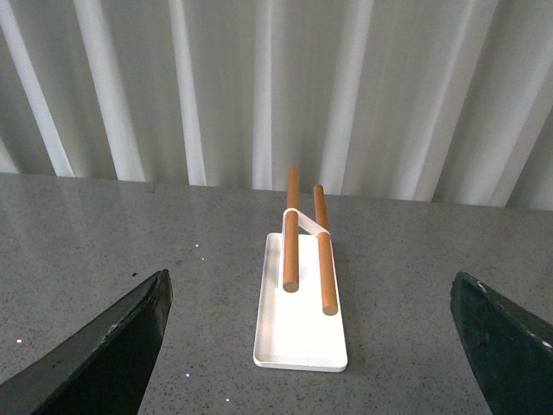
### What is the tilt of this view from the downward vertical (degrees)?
60

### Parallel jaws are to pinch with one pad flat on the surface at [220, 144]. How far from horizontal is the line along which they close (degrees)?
4

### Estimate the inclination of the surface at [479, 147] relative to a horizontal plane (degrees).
85

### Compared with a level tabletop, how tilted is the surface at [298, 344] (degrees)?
1

